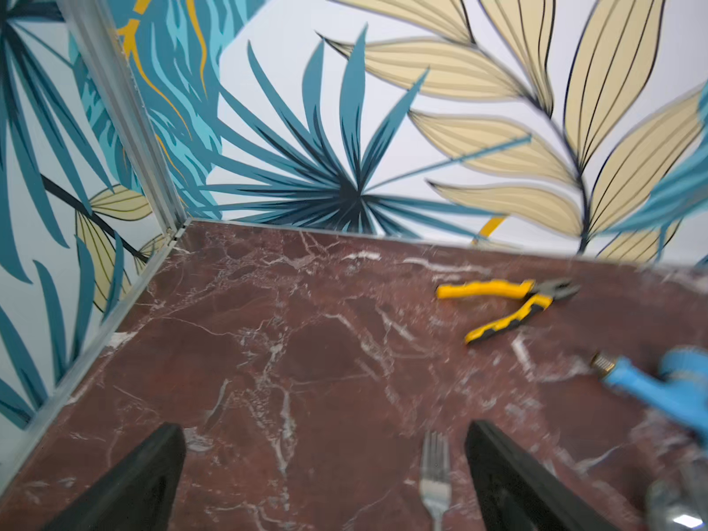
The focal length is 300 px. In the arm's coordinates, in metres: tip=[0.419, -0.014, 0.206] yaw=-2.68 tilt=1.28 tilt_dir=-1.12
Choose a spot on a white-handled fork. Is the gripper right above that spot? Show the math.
White-handled fork: at (436, 489)
Spot straight below the gripper: (312, 530)
Error right in the picture ≈ 0.101 m
Error up in the picture ≈ 0.024 m
Picture right, in the arm's axes = (cos(yaw), sin(yaw)) = (cos(-2.68), sin(-2.68)) = (-0.895, -0.445)
Picture up, in the arm's axes = (-sin(yaw), cos(yaw)) = (0.445, -0.895)
Move = error right × picture right + error up × picture up = 0.101 × (-0.895, -0.445) + 0.024 × (0.445, -0.895) = (-0.080, -0.066) m
Goal = tip + move = (0.419, -0.014) + (-0.080, -0.066) = (0.339, -0.080) m
Distance to move = √((-0.080)² + (-0.066)²) = 0.104 m
Lined up (within 0.02 m)? 0.104 ≥ 0.02, so no
